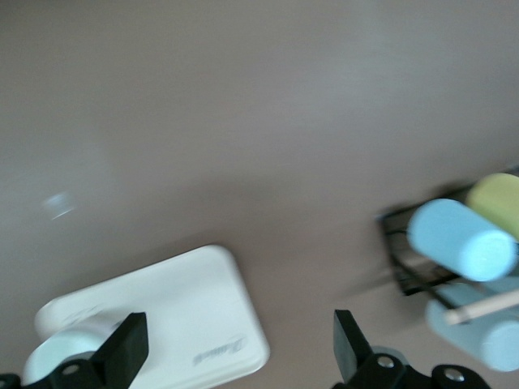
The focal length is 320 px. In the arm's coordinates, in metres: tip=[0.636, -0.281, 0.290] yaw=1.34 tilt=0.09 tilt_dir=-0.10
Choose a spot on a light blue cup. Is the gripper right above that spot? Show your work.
Light blue cup: pixel (448, 232)
Where the gripper would land: (252, 203)
Gap right in the picture: about 0.215 m
Gap up in the picture: about -0.012 m
Picture right, in the arm's axes = (cos(yaw), sin(yaw)) = (cos(1.34), sin(1.34)) = (0.229, 0.973)
Picture up, in the arm's axes = (-sin(yaw), cos(yaw)) = (-0.973, 0.229)
Move = gap right * picture right + gap up * picture up = 0.215 * (0.229, 0.973) + (-0.012) * (-0.973, 0.229) = (0.061, 0.206) m
Goal = tip + move = (0.636, -0.281) + (0.061, 0.206) = (0.697, -0.075) m
Length of the move = sqrt(0.061^2 + 0.206^2) = 0.215 m
Lined up (within 0.02 m)? 0.215 >= 0.02, so no
